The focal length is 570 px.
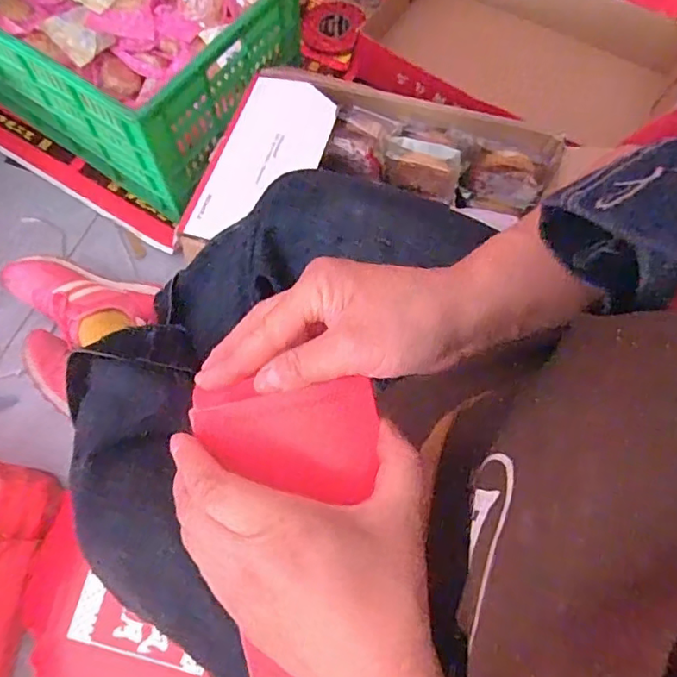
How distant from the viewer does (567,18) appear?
1037 millimetres

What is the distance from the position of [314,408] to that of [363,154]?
20.80 inches

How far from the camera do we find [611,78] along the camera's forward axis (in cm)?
109.5

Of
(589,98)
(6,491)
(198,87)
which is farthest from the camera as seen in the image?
(589,98)

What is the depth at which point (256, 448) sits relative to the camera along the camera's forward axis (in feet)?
0.948

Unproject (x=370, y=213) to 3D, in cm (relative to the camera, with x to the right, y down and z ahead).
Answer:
(2.6, -10.4, 46.5)

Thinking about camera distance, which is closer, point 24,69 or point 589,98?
point 24,69

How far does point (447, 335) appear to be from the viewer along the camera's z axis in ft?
0.892

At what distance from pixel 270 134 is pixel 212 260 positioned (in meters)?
0.194

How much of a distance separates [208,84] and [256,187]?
172mm

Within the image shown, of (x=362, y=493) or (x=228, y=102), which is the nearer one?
(x=362, y=493)

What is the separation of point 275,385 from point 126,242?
2.256 ft

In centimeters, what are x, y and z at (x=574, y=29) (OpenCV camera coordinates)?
(44.6, -58.4, 105.1)

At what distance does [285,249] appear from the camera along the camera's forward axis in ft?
1.591

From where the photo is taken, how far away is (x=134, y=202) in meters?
0.886

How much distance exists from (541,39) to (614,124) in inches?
9.04

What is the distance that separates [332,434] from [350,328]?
61 millimetres

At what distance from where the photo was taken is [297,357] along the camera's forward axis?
27.5 centimetres

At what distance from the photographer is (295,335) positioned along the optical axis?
0.283 metres

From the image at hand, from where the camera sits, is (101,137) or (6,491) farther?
(101,137)

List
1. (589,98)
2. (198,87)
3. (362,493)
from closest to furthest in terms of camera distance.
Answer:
(362,493) → (198,87) → (589,98)

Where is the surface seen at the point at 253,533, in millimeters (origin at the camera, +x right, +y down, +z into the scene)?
(-35, 79, 240)

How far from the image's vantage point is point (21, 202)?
2.901 ft
